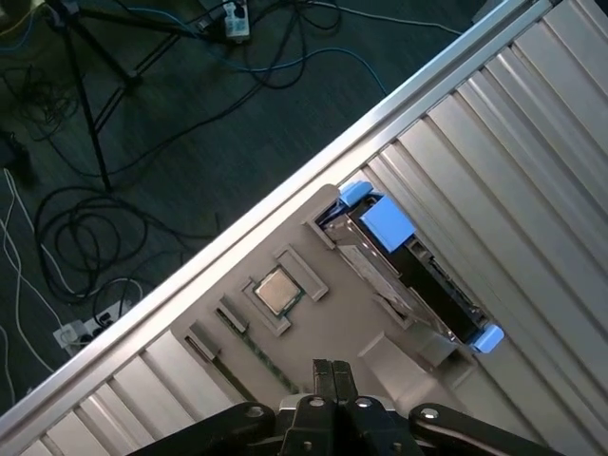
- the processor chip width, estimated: 32 millimetres
